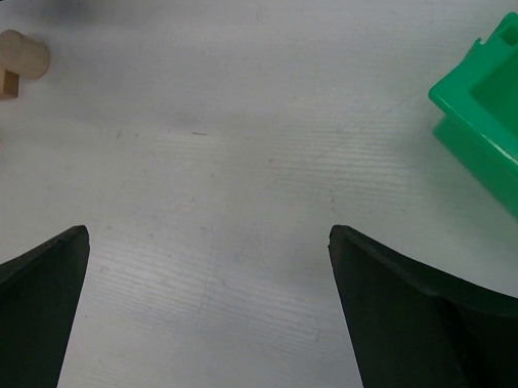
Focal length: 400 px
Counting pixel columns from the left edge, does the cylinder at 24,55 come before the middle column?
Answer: yes
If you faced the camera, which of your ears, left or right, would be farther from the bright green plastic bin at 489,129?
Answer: right
